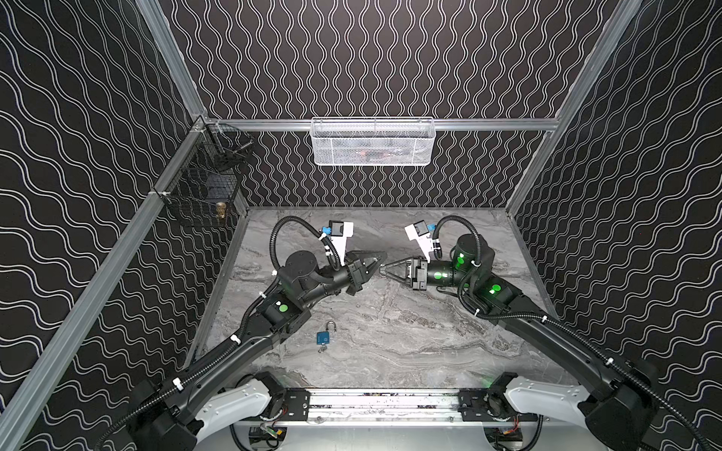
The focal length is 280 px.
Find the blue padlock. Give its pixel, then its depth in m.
(322, 337), 0.863 m
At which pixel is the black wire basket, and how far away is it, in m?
(199, 191), 0.942 m
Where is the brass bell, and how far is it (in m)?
(220, 206), 0.823 m
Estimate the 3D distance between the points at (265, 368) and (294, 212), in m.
0.626
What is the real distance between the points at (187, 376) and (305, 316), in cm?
20.3
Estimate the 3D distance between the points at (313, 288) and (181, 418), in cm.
26.8
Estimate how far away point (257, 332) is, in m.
0.491
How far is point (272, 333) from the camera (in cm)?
49.5
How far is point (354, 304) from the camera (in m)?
0.948
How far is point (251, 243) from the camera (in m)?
1.110
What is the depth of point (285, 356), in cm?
84.3
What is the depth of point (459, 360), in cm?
83.7
